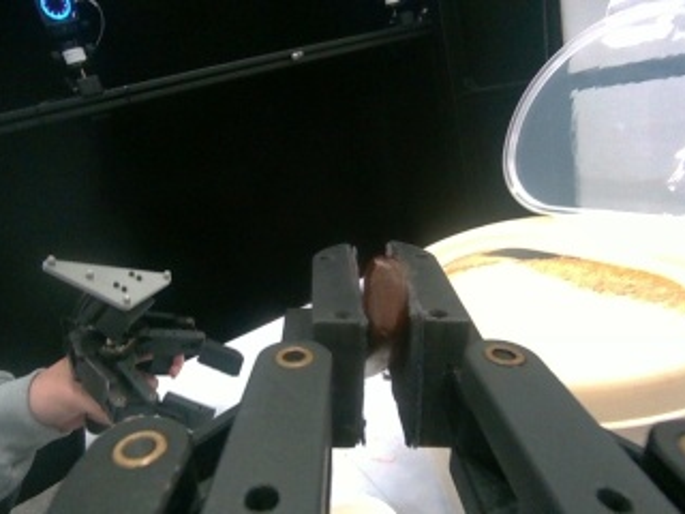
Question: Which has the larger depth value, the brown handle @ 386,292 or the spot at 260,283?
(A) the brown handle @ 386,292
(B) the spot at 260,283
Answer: (B) the spot at 260,283

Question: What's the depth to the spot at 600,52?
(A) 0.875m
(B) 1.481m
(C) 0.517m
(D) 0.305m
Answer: (D) 0.305m

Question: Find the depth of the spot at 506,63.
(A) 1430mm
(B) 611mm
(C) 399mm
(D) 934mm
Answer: (A) 1430mm

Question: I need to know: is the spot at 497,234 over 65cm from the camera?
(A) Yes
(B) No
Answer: (B) No

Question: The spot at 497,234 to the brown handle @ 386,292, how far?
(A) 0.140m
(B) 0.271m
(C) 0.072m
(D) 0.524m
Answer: (B) 0.271m

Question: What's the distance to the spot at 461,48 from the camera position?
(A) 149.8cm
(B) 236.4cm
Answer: (A) 149.8cm

